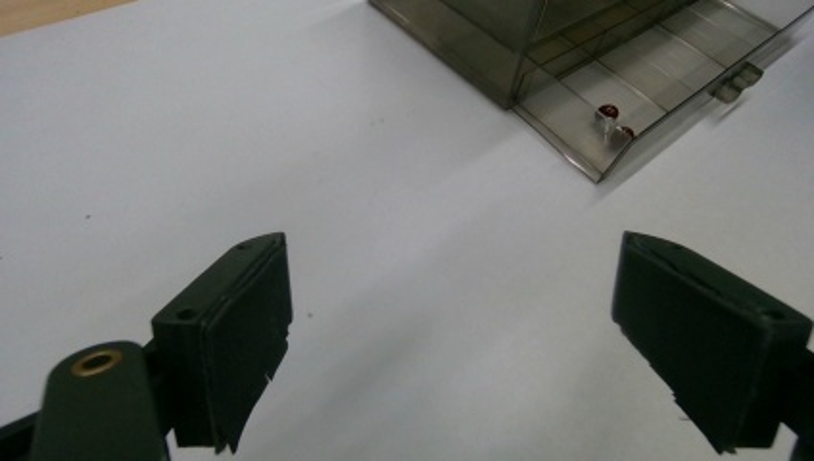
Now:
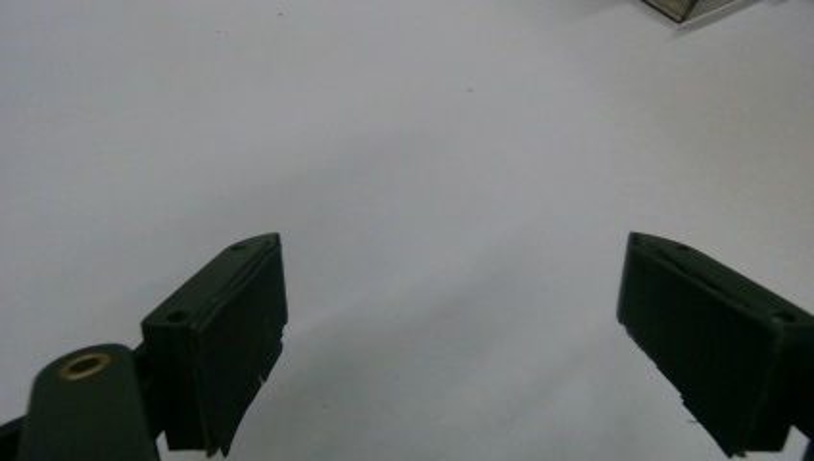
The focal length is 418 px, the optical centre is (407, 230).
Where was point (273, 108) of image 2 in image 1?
hidden
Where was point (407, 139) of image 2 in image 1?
hidden
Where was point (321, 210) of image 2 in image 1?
out of view
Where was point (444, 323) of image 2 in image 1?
out of view
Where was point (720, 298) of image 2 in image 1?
on the gripper
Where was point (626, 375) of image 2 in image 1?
out of view
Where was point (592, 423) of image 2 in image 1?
out of view
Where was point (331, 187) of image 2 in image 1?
out of view
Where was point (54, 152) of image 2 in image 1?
out of view
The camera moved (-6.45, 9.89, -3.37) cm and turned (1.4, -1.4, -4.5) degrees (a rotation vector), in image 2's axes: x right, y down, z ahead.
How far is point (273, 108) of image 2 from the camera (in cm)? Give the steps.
Same point in image 1: hidden, so can't triangulate
Depth by eye ≈ 17.9 cm
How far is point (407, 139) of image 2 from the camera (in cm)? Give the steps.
Same point in image 1: hidden, so can't triangulate
Depth by eye ≈ 17.6 cm
